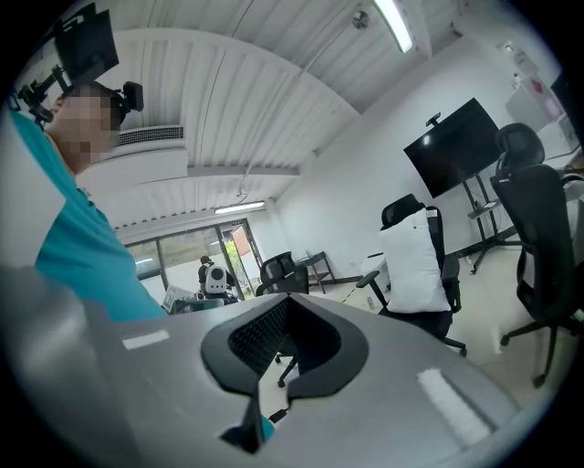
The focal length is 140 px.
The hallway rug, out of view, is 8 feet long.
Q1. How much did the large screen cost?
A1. Can't tell from the photo.

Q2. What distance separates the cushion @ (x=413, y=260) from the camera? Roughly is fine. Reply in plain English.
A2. Looking through the camera, the cushion @ (x=413, y=260) is about 69 centimetres away.

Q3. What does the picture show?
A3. A fisheye view of an office-like room with a person in teal on the left and black office chairs on the right.

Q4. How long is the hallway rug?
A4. 8 feet

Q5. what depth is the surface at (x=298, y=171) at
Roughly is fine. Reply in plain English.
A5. Along the camera's viewing axis, the surface at (x=298, y=171) is 322 centimetres out.

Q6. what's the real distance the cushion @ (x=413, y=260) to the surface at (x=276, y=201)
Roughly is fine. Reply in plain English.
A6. The surface at (x=276, y=201) lies at a distance from the cushion @ (x=413, y=260) of about 385 centimetres.

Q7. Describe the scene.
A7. A bright room with white walls and a ribbed white ceiling has several black office chairs and a large dark screen on a stand. A person in a teal and white top stands on the left, with glass doors or windows in the background. A dark gripper is in the foreground.

